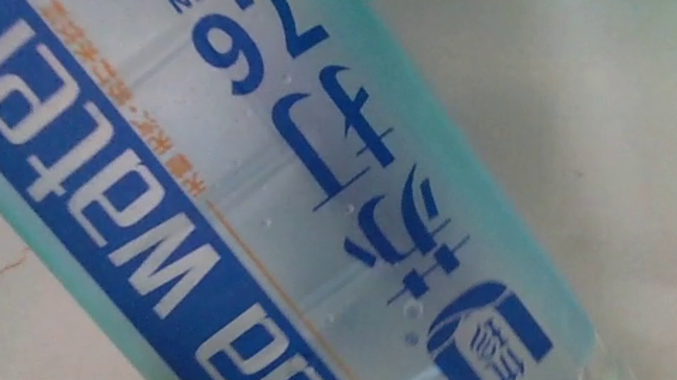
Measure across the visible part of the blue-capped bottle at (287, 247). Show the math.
Physical size ~ 4.7 cm
Endpoints: (129, 358), (456, 130)
Size in the image = sqrt((456 - 129)**2 + (358 - 130)**2) = 399 px
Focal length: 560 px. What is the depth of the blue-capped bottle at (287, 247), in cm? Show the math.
Depth = focal length * physical size / size in the image = 560 * 4.7 / 399 = 6.6 cm
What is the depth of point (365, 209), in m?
0.064
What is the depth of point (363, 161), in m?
0.064
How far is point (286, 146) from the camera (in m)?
0.063
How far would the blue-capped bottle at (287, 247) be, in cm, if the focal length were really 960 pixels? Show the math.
Depth = focal length * physical size / size in the image = 960 * 4.7 / 399 = 11.3 cm
